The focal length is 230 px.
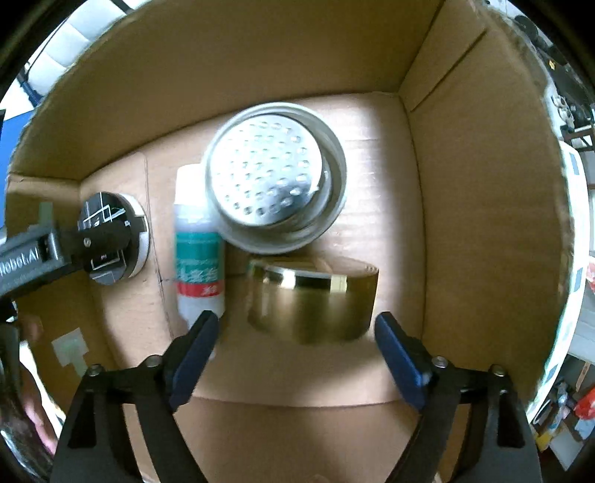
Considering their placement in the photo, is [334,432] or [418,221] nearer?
[418,221]

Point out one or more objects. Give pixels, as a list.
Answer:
- box (465, 208)

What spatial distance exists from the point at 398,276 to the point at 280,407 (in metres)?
0.137

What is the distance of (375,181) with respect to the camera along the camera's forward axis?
0.123 metres

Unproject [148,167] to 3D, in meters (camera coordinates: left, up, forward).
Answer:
(0.114, 0.065, 0.142)

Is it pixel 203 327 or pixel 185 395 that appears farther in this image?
pixel 203 327

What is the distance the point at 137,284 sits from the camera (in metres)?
0.155

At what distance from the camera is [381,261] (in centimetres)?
12.8

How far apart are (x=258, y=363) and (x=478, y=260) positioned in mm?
150

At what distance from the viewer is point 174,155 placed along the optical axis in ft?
0.454

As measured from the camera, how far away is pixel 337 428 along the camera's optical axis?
0.150m

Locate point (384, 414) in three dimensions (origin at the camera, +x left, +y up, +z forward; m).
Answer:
(-0.074, -0.135, 0.144)

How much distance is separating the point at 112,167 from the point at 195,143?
0.311 ft

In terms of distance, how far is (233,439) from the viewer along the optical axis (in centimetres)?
16.2

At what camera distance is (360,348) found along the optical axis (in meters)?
0.142

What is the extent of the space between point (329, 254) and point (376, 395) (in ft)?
0.384

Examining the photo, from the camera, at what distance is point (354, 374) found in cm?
14.2

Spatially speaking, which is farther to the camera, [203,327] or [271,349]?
[271,349]
